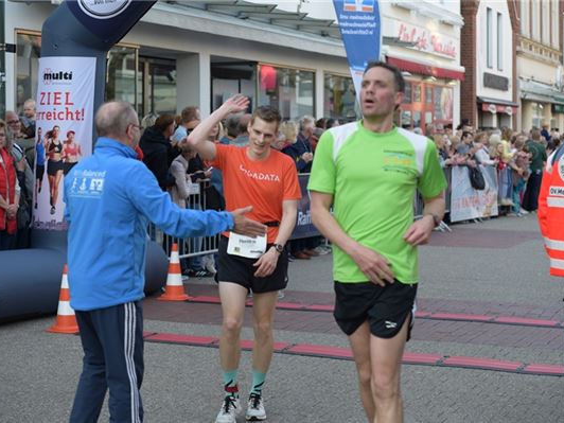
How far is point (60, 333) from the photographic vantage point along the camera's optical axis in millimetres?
9345

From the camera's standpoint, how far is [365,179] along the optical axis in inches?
195

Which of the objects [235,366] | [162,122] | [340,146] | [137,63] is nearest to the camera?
[340,146]

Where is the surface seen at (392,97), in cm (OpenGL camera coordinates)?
(54, 55, -504)

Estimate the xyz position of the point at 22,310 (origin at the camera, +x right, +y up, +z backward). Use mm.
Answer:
(-2419, -920, -9686)

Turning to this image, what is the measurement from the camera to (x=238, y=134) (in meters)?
10.8

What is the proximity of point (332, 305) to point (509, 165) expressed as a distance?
46.4ft

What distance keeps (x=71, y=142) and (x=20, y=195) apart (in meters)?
1.04

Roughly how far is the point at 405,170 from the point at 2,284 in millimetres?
5489

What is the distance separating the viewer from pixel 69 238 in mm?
5270

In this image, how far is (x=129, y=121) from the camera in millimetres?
5178

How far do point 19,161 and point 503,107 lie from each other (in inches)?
1126

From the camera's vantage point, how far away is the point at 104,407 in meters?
6.83

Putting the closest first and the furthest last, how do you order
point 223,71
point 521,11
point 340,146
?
point 340,146 < point 223,71 < point 521,11

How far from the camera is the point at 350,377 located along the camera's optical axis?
7.64 metres

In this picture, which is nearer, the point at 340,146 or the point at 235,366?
the point at 340,146

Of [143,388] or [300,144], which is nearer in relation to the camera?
[143,388]

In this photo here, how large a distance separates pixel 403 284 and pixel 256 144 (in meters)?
1.91

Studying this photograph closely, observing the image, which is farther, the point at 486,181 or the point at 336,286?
the point at 486,181

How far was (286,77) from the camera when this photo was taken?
23.4 m

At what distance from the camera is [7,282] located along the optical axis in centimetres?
947

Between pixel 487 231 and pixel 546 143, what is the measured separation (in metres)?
10.5

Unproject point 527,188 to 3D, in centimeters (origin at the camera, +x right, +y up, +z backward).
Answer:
(603, 57, -2557)
